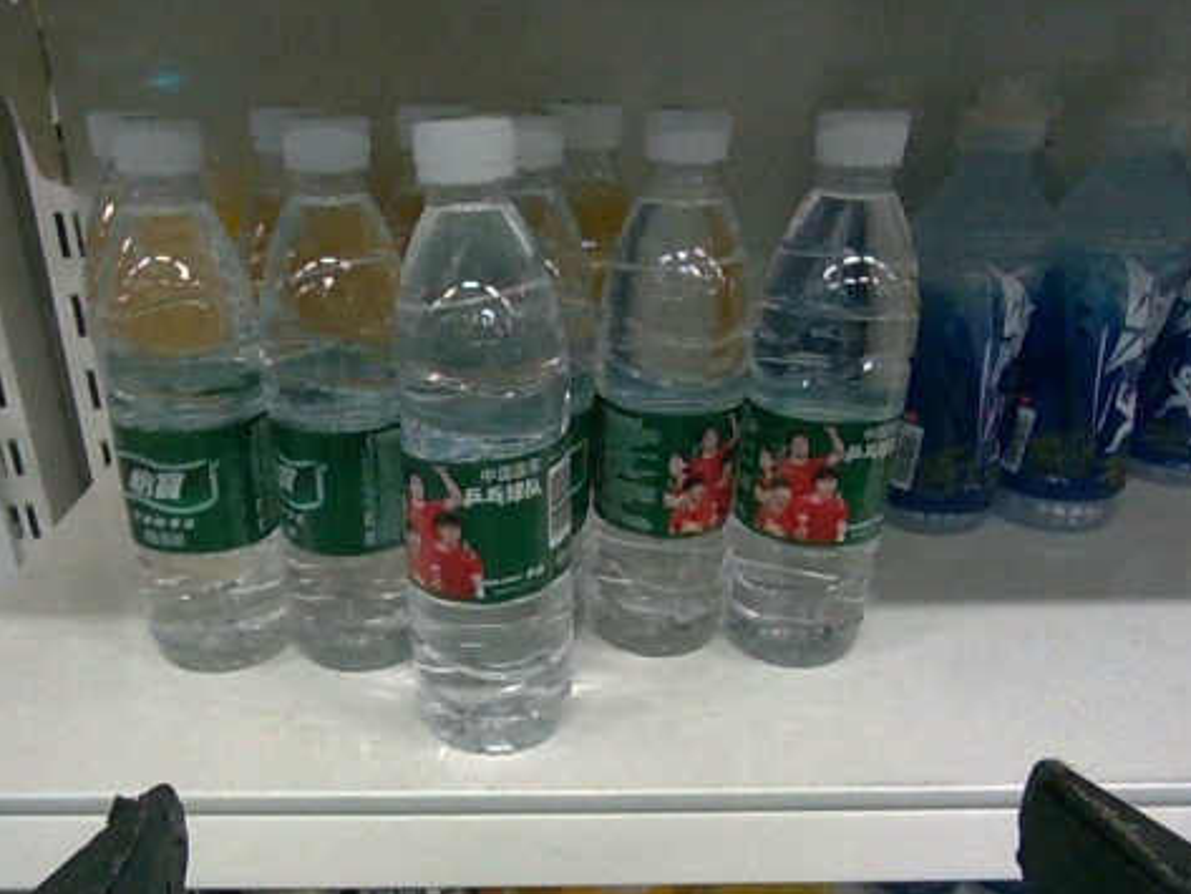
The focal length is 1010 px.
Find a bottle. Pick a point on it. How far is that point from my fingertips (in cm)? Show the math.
Where the fingertips would meet: pixel (588, 808), depth ≈ 10.1 cm
Bottle: pixel (829, 358), depth ≈ 38.0 cm
Ahead = object depth − fingertip depth = 38.0 − 10.1 = 27.9 cm
Right of the fingertips ≈ 11.6 cm
Down from the fingertips ≈ -10.7 cm
Straight-line distance = √(ahead² + right² + down²) = √(27.9² + 11.6² + (-10.7)²) = 32.1 cm
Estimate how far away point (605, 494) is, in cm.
42.5
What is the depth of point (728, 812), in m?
0.370
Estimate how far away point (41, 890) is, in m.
0.083
